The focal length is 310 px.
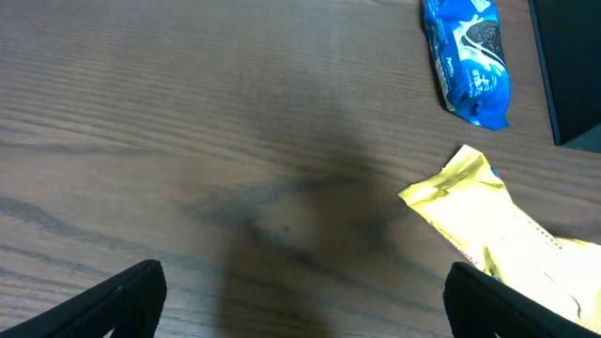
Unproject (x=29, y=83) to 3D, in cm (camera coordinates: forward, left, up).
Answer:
(23.7, 21.5, 6.8)

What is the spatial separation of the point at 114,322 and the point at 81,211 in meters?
0.16

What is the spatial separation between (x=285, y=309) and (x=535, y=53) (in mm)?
300

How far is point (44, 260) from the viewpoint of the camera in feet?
0.61

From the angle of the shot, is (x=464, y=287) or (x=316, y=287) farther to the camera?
(x=316, y=287)

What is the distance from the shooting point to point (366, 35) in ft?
0.89

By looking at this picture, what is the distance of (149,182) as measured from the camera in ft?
0.69

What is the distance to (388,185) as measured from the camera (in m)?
0.21

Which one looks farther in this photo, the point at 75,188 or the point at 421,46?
the point at 421,46

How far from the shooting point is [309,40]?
0.27m

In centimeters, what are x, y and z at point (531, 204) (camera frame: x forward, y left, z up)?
(21.3, -16.1, -2.5)

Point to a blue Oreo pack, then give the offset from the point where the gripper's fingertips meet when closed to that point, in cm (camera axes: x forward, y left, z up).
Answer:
(467, 58), offset (11.9, -11.7, 11.2)

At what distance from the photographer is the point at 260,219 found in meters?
0.20

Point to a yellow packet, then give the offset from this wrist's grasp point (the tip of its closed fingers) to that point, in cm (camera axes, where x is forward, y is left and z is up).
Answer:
(507,236), offset (7.7, -11.8, -0.4)

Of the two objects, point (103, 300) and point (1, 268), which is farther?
point (1, 268)

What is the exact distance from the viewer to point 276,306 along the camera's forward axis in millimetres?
182

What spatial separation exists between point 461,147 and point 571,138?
85 millimetres

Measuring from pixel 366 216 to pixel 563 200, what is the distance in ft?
0.47

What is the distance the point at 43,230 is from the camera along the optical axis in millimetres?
194
